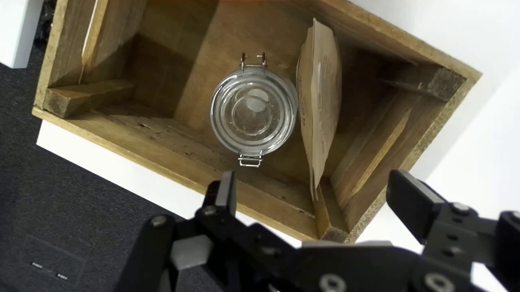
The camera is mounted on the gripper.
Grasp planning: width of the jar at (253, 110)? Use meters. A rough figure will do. 0.10 meters
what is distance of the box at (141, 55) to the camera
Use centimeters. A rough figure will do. 39 centimeters
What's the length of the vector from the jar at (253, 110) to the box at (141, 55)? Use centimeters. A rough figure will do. 20 centimeters
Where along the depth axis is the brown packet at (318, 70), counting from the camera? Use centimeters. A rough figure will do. 20 centimeters
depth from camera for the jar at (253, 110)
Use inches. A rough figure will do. 12 inches
